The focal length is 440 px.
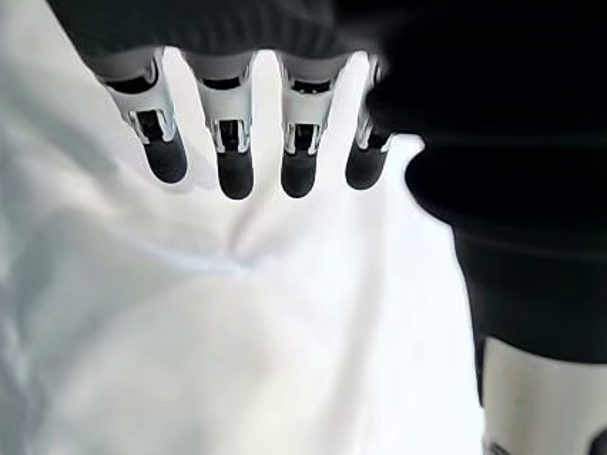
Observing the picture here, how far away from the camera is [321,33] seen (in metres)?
0.07

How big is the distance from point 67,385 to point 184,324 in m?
0.06

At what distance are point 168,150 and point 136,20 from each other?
0.09m

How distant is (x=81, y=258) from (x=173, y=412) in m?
0.08

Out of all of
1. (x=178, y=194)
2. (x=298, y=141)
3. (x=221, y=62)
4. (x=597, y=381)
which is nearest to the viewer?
(x=597, y=381)

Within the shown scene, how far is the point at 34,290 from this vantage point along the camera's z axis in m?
0.19

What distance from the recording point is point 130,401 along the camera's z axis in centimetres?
19.4

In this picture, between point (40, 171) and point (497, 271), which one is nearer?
point (497, 271)

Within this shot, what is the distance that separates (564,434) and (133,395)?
0.591 ft

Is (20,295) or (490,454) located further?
(20,295)

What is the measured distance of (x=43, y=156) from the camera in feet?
0.65

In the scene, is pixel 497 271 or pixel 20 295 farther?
pixel 20 295

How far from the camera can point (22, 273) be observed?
19.2 cm

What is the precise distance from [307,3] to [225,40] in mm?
20

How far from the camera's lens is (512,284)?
0.06 m

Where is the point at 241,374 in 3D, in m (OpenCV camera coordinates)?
(-0.032, 0.075, 0.221)

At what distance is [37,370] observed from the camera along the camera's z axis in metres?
0.19

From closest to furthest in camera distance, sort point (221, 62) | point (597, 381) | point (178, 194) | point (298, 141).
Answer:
point (597, 381) < point (221, 62) < point (298, 141) < point (178, 194)

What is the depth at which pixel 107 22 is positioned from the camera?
0.259 feet

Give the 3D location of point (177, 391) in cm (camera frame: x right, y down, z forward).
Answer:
(-6.0, 7.8, 20.4)

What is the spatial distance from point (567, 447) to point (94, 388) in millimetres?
184

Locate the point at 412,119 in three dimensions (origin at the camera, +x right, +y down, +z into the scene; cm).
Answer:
(1.5, -1.4, 6.3)

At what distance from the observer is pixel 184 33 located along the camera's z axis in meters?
0.08
